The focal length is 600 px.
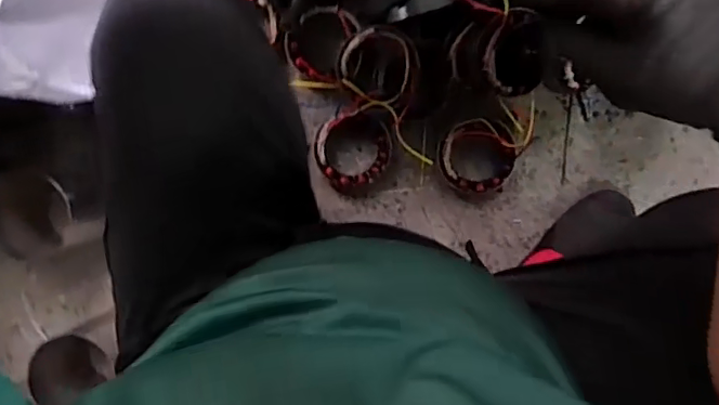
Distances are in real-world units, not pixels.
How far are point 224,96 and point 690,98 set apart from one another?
0.332 m

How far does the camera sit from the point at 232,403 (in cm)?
29.2

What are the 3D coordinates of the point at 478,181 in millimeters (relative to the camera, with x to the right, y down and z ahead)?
(179, -32, 910)

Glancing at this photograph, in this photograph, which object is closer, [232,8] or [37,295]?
[232,8]

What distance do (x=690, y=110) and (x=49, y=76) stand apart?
2.175 ft

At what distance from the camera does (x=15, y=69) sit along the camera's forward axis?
68.7 cm

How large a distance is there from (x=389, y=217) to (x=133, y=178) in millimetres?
504

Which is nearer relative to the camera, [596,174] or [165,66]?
[165,66]

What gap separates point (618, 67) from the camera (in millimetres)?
365

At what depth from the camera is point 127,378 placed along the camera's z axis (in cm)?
30.2

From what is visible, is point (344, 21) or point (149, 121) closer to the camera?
point (149, 121)

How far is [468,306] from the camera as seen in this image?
41.9cm

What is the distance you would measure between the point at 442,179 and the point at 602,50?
0.570 meters

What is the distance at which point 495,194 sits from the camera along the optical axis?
3.040 ft

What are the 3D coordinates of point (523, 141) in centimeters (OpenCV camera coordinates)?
(24.1, -9.0, 88.5)

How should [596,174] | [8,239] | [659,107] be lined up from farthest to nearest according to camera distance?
1. [596,174]
2. [8,239]
3. [659,107]

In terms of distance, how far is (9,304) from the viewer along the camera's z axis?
3.176 ft

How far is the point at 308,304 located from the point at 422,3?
0.562 m

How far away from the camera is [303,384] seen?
1.072ft

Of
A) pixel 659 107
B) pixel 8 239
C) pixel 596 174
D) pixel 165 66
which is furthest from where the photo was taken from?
pixel 596 174

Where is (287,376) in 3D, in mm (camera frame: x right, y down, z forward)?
(-39, 94, 327)

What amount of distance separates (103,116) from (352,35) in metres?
0.455

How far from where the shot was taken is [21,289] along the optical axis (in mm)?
967
